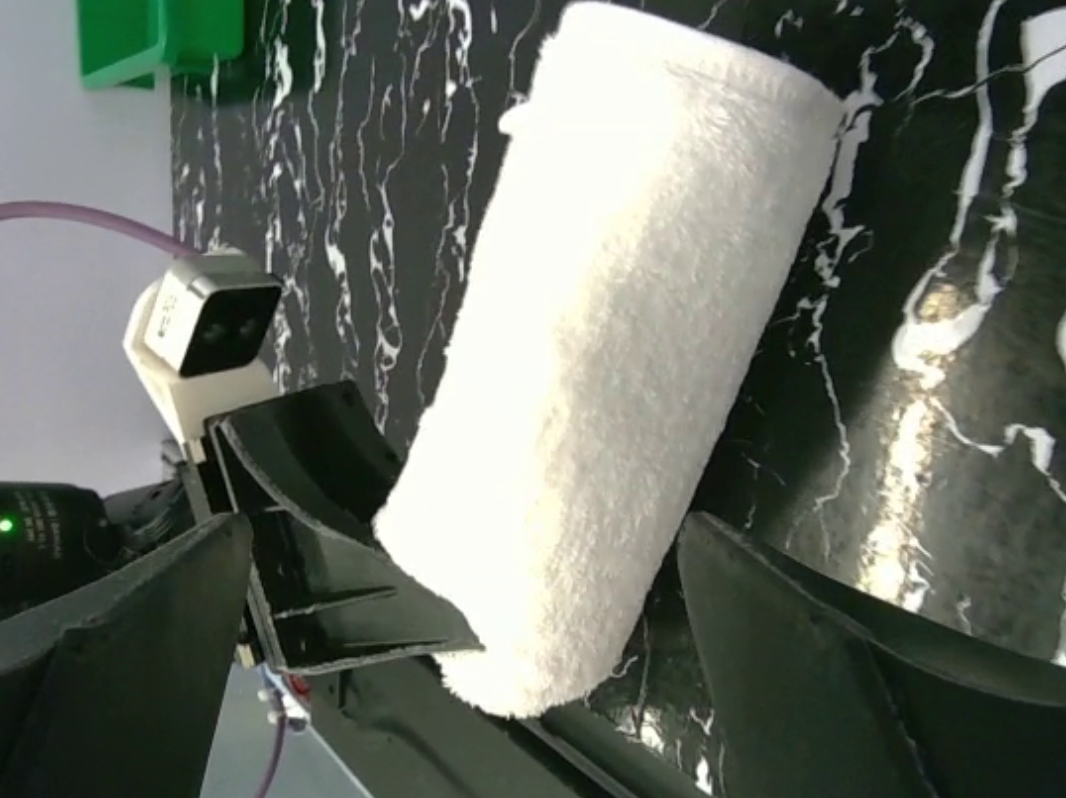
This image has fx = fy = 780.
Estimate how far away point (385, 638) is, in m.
0.278
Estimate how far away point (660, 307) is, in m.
0.203
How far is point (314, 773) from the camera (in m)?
0.579
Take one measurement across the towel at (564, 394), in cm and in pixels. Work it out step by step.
Physical span ≈ 21.3 cm
Edges: (447, 685), (709, 37)
Span in pixels = √((709 - 447)² + (685 - 37)²) = 699 px
